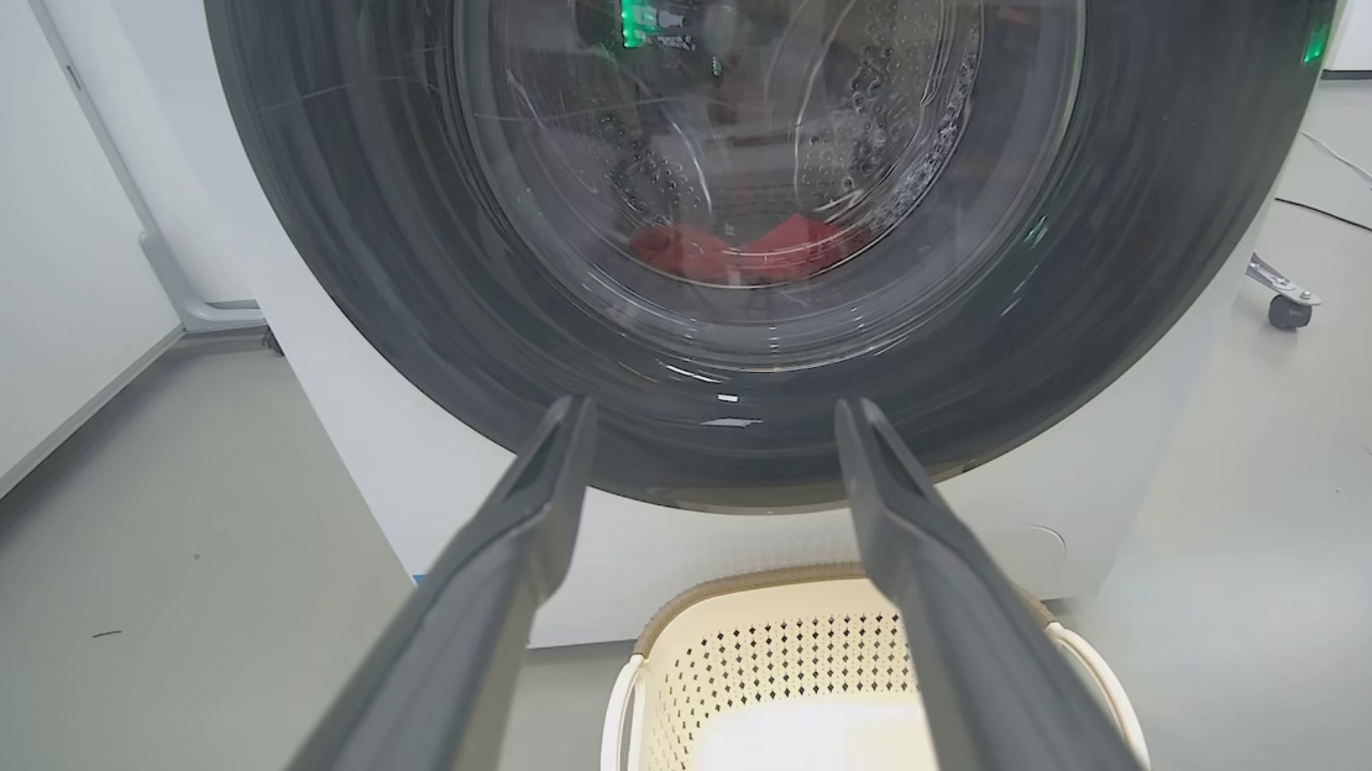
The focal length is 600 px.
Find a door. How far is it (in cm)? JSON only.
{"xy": [341, 253], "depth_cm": 26.8}
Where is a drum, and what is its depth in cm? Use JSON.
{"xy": [910, 42], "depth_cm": 30.7}
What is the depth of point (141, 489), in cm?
73.9
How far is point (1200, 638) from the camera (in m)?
0.493
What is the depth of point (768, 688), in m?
0.449
